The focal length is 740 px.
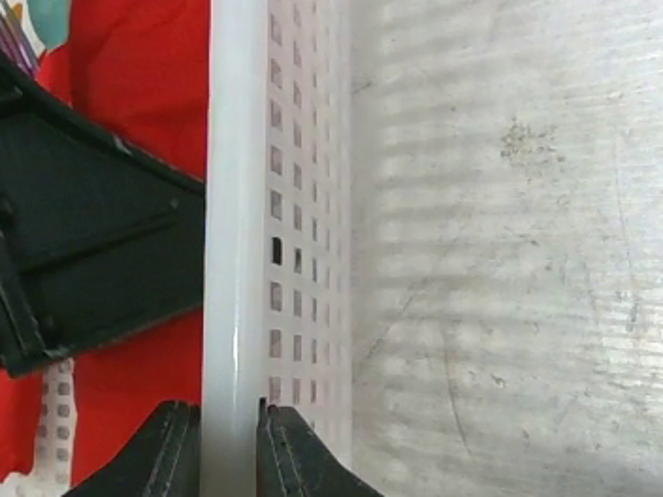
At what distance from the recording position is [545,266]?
0.213m

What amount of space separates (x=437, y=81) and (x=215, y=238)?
12.6 cm

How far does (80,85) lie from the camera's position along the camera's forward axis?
0.207 m

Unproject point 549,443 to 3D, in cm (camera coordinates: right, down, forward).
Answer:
(5.8, 5.2, 20.3)

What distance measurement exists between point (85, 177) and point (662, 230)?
0.145 m

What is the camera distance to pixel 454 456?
0.216m

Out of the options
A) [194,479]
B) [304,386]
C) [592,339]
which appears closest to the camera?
[194,479]

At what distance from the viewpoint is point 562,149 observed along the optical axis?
0.217 m

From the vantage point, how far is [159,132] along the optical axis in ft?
0.681

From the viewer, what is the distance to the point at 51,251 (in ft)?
0.559

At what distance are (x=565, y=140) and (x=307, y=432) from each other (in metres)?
0.131

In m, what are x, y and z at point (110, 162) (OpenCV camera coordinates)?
(-0.056, -0.022, 0.184)

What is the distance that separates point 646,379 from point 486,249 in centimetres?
5.5

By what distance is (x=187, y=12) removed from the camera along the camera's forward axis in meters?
0.212

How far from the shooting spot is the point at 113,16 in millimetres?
210

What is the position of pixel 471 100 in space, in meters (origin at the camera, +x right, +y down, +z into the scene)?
(0.041, -0.044, 0.234)

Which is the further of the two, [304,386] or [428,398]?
[428,398]

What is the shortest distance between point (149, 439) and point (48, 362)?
0.203 feet

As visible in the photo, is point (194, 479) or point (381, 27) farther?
point (381, 27)

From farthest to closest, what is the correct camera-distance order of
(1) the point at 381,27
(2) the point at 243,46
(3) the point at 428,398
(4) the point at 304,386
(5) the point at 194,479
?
(1) the point at 381,27 > (3) the point at 428,398 > (4) the point at 304,386 > (2) the point at 243,46 > (5) the point at 194,479

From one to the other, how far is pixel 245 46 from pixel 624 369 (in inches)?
4.94

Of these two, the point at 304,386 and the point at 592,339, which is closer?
the point at 304,386

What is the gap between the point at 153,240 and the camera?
0.186m
